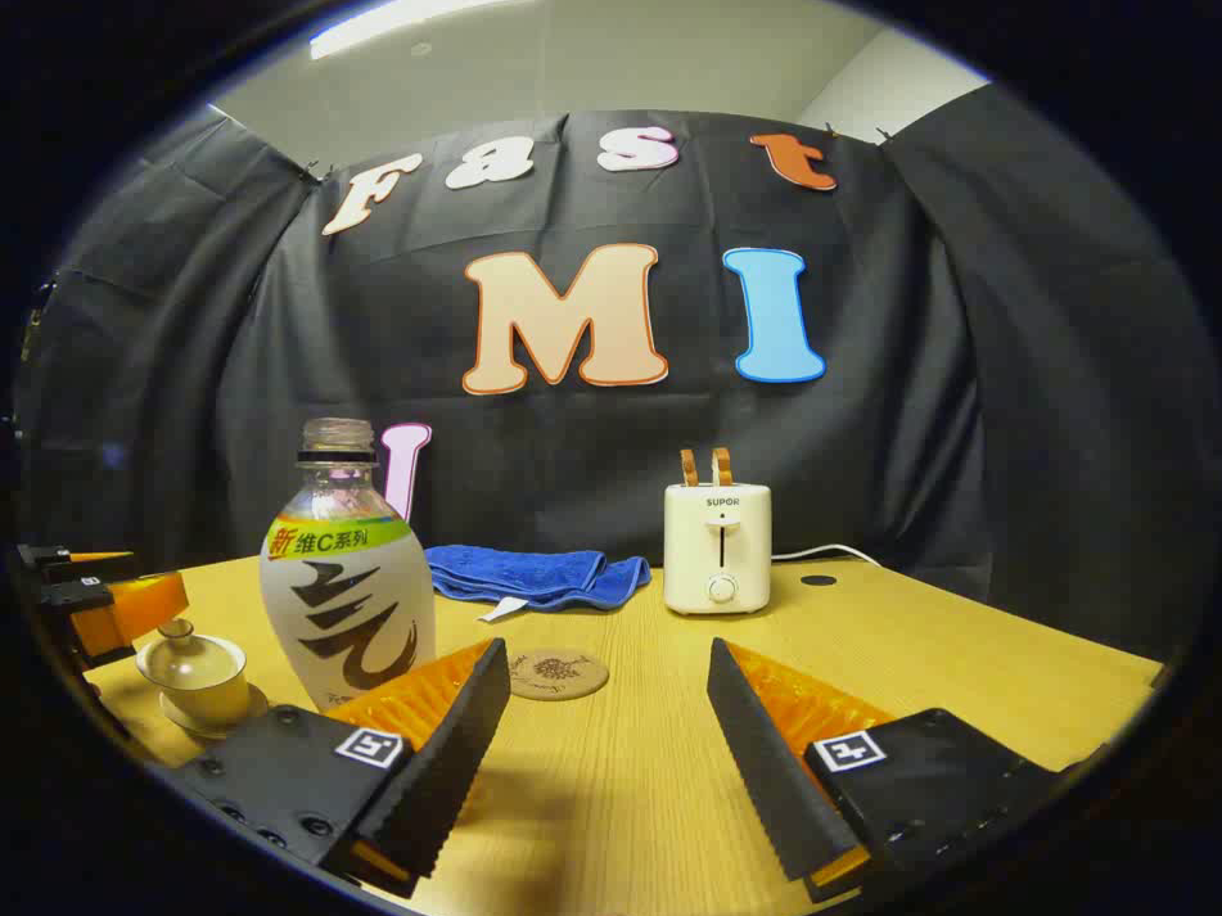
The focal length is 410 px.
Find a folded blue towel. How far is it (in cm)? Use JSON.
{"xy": [533, 572], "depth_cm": 48.0}
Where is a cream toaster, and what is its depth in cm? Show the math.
Pixel: (717, 542)
Endpoints: (663, 532), (771, 532)
Size in the image = 771 − 663 = 108 px
Real size ≈ 9.8 cm
Depth = focal length × real size ÷ size in the image = 410 × 9.8 ÷ 108 = 37.2 cm
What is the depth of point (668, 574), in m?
0.371
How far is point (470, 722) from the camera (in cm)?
8.7
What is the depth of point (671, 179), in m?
0.538
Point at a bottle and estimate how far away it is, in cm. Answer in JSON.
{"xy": [347, 587], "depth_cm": 9.2}
